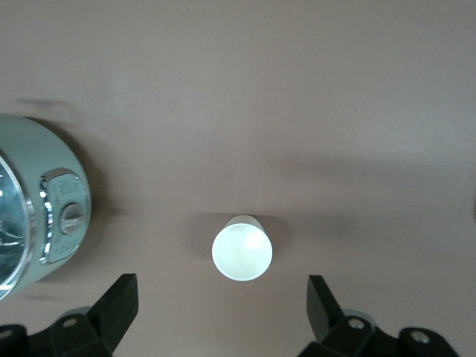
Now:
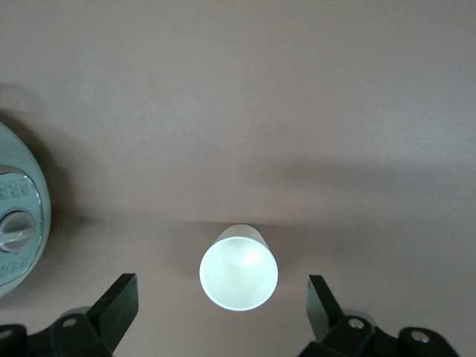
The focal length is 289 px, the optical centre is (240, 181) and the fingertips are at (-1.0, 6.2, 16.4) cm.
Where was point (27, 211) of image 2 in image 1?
[78, 203]
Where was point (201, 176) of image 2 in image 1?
[211, 175]
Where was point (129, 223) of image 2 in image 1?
[152, 214]
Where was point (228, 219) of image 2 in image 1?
[234, 211]
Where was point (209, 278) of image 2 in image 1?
[218, 257]
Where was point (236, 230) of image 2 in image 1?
[240, 220]
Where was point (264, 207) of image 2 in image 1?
[264, 200]
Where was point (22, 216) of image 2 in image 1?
[75, 207]
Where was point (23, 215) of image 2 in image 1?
[76, 206]
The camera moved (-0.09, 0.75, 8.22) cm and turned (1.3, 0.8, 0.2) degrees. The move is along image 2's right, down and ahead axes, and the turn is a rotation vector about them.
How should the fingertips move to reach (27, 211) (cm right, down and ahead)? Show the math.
In image 1: (78, 203)
Lens distortion: small
Corrected for the turn = (78, 203) rotated by (-1.3, -0.8, -0.2) degrees = (72, 210)
Disparity in x = 72 - 27 = 45 px
Pixels from centre = 72 - 240 = -168 px
Depth = (focal length · move right - pixels from centre · move ahead) / disparity = (289 · (-0.09) - (-168) · 8.22) / 45 = (-26.01 - (-1380.96)) / 45 = 1354.95 / 45 = 30.1 cm
Right of the camera ≈ -22.5 cm
Down from the camera ≈ 3.1 cm
Offset = (right, down, depth) - fingertips = (-22.5, 3.1, 30.1) - (-1.0, 6.2, 16.4) = (-21.5, -3.1, 13.7) cm
Between the fingers? no
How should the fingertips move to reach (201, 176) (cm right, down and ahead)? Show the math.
In image 1: (211, 175)
Lens distortion: small
Corrected for the turn = (211, 175) rotated by (-1.3, -0.8, -0.2) degrees = (207, 182)
Disparity in x = 207 - 201 = 6 px, too small to triangulate
Depth by eye ≈ 35.6 cm
Right of the camera = (x - centre x) · depth / focal length = (201 - 240) · 35.6 / 289 = -4.8 cm
Down from the camera = (y - centre y) · depth / focal length = (176 - 181) · 35.6 / 289 = -0.6 cm
Offset = (right, down, depth) - fingertips = (-4.8, -0.6, 35.6) - (-1.0, 6.2, 16.4) = (-3.8, -6.8, 19.2) cm
Between the fingers? no
